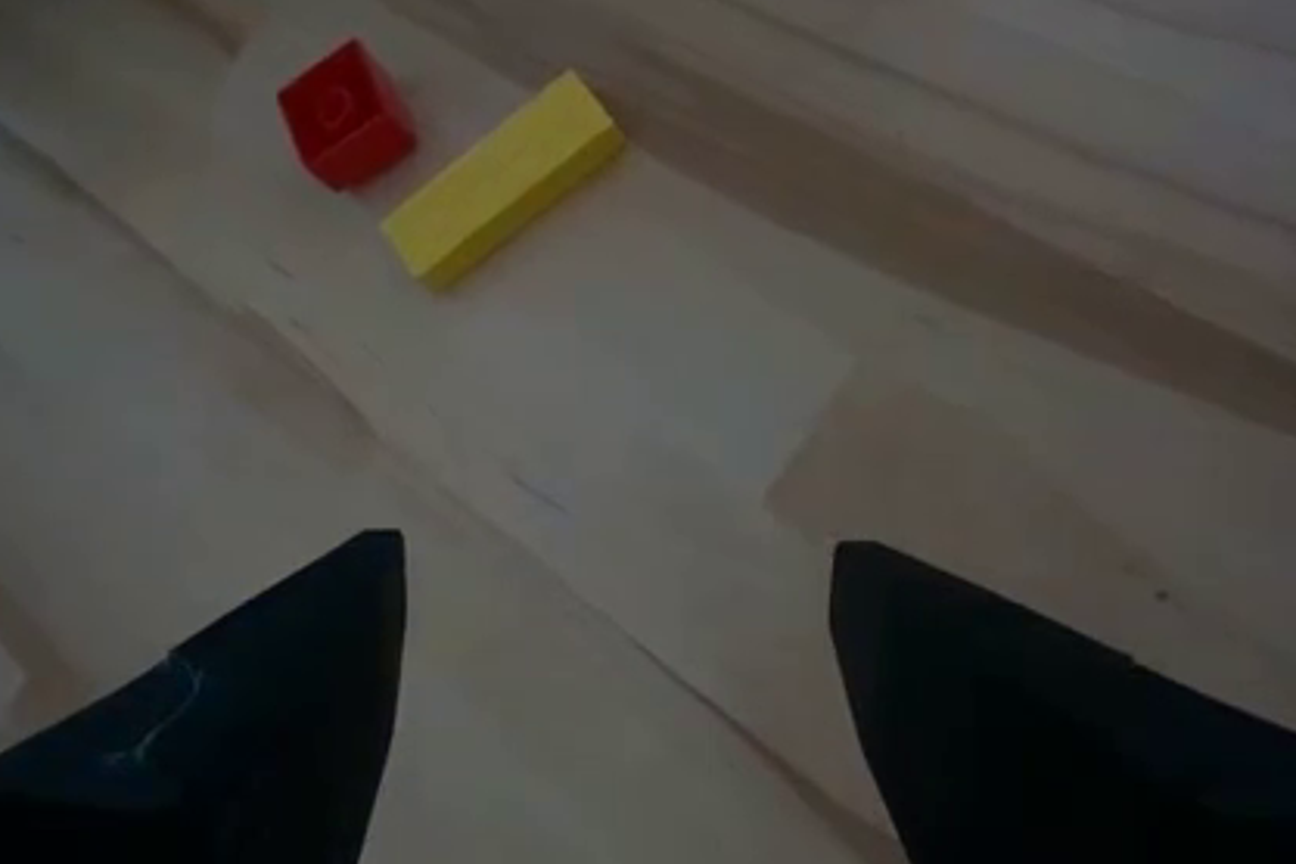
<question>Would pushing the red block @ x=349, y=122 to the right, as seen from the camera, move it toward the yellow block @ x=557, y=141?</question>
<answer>Yes.</answer>
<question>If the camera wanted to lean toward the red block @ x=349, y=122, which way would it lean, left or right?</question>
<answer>Left.</answer>
